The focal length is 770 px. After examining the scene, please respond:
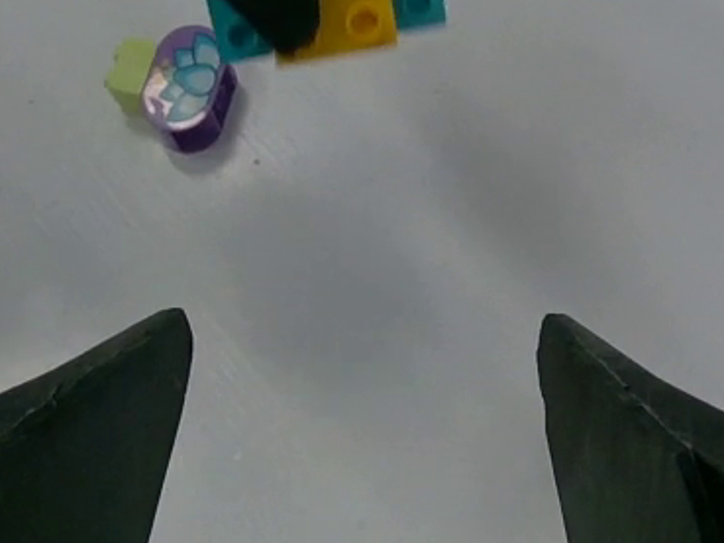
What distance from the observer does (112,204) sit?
0.42 metres

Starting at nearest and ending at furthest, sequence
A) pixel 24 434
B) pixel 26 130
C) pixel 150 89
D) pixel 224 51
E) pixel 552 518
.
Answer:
pixel 24 434 → pixel 224 51 → pixel 552 518 → pixel 150 89 → pixel 26 130

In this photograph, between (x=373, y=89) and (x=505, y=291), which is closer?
(x=505, y=291)

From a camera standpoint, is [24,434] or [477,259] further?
[477,259]

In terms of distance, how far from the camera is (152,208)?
1.375 ft

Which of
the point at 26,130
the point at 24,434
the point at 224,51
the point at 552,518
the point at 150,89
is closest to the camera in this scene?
the point at 24,434

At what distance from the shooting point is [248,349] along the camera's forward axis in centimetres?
40.0

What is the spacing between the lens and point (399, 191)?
418 mm

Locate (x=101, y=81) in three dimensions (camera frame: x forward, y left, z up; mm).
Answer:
(437, 148, 108)

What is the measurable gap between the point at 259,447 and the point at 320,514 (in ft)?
0.14

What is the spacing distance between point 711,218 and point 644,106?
0.240 feet

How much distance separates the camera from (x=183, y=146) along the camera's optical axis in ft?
1.37

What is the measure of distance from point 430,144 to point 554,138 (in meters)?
0.07

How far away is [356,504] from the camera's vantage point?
381 mm

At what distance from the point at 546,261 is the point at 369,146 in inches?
4.53

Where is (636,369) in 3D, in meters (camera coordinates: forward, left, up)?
(0.109, -0.039, -0.014)

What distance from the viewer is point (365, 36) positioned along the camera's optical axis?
0.18 meters

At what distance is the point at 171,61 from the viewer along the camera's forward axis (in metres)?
0.41

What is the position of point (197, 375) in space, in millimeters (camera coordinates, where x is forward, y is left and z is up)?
(398, 83, -52)

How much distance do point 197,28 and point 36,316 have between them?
0.17 m

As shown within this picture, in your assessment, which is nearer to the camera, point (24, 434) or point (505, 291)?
point (24, 434)

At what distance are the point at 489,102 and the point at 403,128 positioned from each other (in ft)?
0.17

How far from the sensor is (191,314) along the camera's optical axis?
0.41 metres
